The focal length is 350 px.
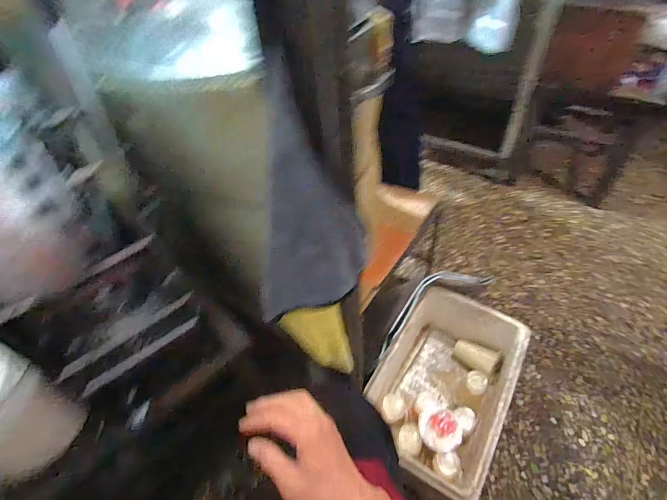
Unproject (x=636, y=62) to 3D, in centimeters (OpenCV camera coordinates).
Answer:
(107.5, -66.8, 118.1)

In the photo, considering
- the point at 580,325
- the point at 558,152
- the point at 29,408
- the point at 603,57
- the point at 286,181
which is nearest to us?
the point at 286,181

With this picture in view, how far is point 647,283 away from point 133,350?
59.62 inches

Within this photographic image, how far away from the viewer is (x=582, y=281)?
1.188 m

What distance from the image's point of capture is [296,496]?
37.9cm

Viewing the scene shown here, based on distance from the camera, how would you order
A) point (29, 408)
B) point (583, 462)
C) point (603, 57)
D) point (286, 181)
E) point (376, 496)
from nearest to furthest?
point (286, 181)
point (376, 496)
point (29, 408)
point (583, 462)
point (603, 57)

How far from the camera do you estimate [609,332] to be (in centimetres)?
107.1

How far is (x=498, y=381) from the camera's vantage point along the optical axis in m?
0.953

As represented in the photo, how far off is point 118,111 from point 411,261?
3.192 ft

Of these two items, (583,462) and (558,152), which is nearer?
(583,462)

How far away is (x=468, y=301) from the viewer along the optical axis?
975 mm

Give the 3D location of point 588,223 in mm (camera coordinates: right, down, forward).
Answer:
(1063, -115, 1430)

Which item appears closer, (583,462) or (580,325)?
(583,462)

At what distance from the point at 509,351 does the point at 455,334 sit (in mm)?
147

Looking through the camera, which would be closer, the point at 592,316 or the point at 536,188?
the point at 592,316

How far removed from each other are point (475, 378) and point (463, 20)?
126.1 centimetres

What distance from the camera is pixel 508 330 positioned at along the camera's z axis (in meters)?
0.913

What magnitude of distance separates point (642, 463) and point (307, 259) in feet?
3.447

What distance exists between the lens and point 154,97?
57.1 centimetres

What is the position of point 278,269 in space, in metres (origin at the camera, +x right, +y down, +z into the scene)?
(-0.064, 0.022, 0.422)

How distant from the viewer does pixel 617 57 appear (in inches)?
47.67

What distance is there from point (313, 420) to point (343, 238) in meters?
0.215

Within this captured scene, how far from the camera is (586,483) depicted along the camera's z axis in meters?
0.855
